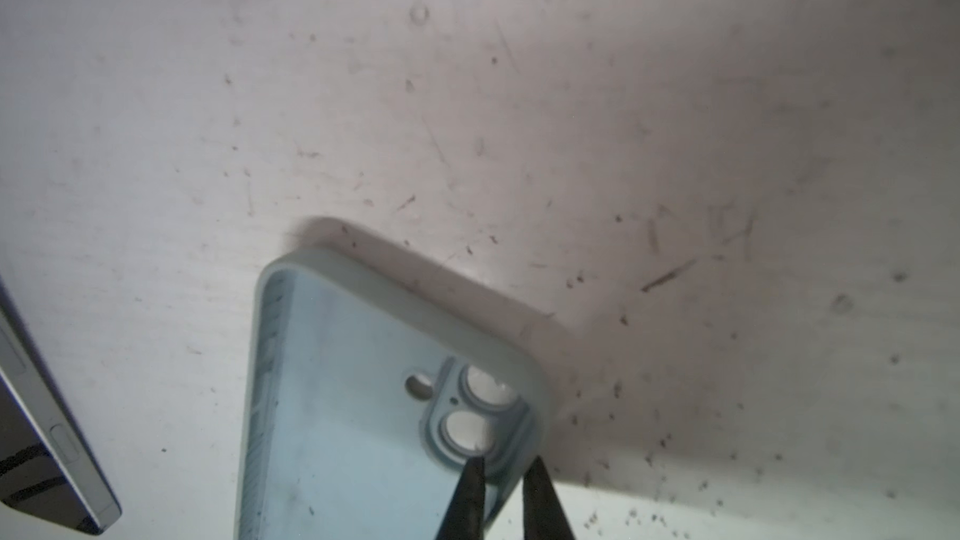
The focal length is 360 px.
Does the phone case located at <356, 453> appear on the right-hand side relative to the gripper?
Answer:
No.
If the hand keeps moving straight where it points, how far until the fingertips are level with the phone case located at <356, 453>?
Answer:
0.5 inches in the pointing direction.
